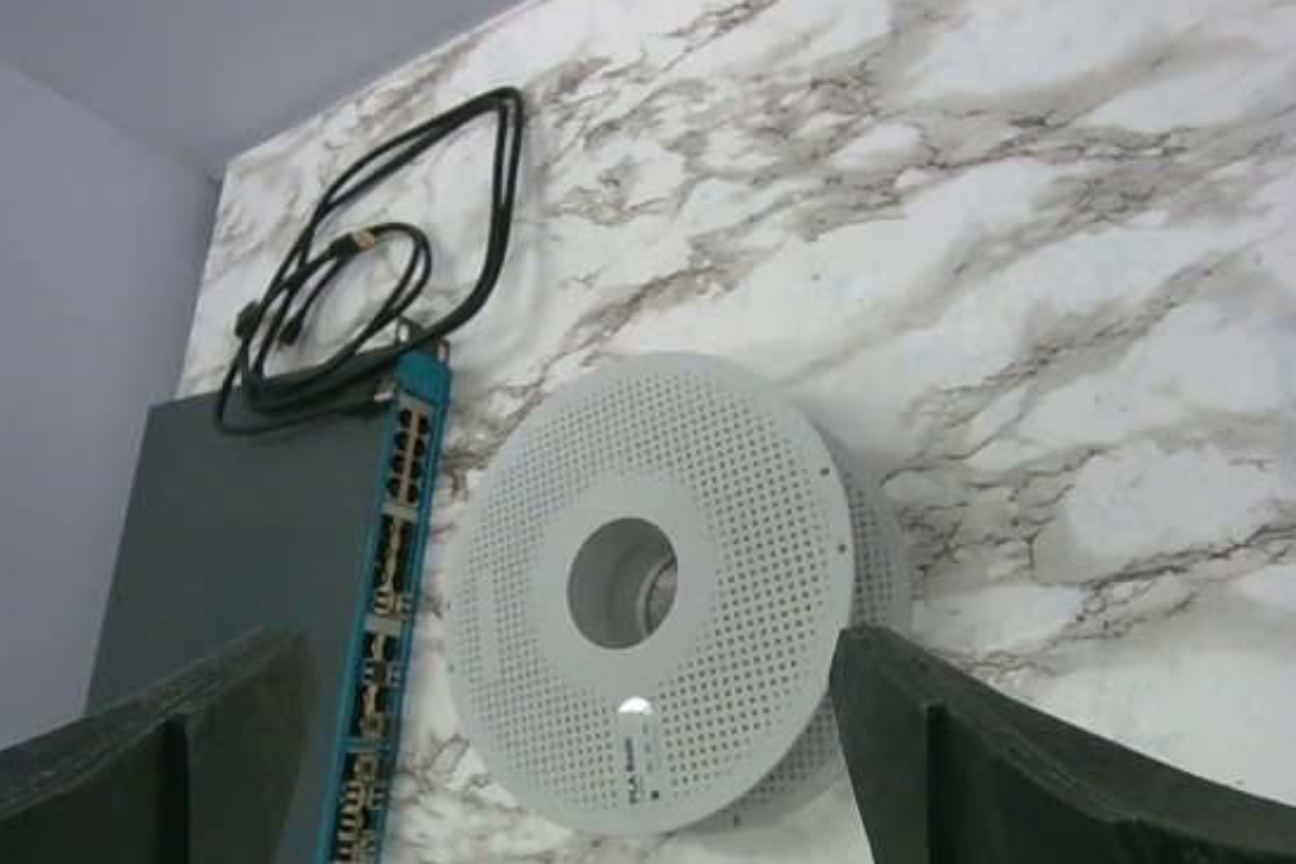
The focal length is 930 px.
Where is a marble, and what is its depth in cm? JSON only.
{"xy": [1019, 211], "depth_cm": 38.8}
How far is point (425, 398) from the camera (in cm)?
56.1
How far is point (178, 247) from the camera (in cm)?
85.0
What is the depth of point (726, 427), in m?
0.37
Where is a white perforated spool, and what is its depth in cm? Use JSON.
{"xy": [683, 443], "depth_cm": 37.9}
